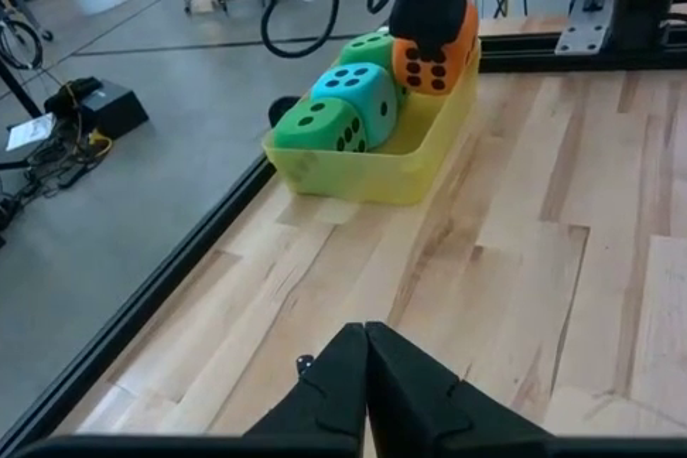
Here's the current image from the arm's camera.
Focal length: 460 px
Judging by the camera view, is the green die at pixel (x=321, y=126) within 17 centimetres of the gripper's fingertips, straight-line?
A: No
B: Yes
A
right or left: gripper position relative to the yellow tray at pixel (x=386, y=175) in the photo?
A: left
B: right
A
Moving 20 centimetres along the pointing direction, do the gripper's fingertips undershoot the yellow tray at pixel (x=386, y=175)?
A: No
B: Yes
B
